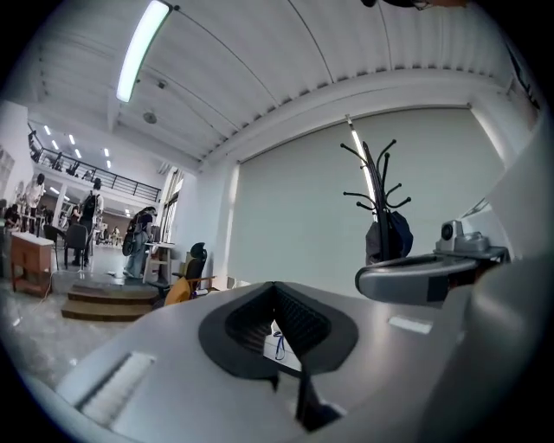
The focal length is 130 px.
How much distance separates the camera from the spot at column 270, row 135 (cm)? I'd say 158.6 centimetres.
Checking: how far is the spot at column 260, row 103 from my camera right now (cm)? It's 132.4 centimetres away.
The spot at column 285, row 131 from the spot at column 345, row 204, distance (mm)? Roughly 1197 millimetres.
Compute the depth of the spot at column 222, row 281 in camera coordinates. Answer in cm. 159.8 centimetres or so.
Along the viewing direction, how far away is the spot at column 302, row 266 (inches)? 44.9 inches.
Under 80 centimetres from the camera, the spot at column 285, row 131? no
